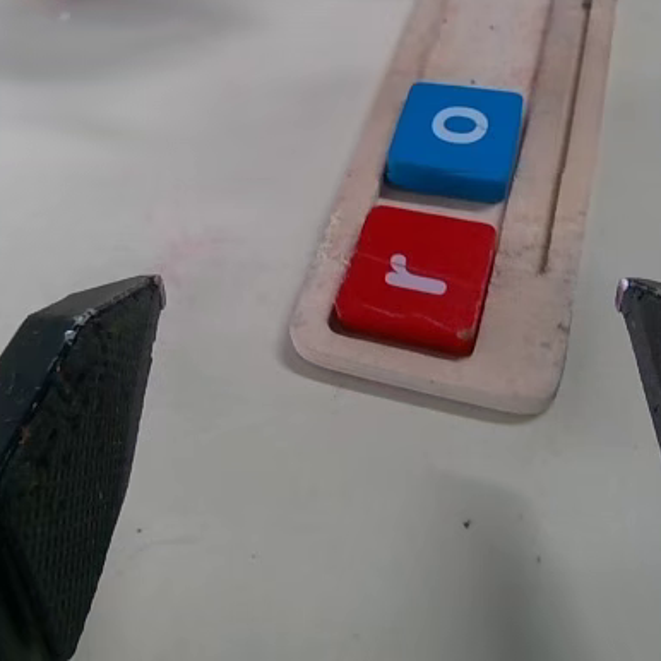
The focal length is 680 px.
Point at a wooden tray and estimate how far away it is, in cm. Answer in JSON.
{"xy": [511, 14], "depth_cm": 21.1}
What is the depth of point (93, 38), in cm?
23.2
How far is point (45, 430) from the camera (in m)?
0.066
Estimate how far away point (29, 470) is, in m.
0.064
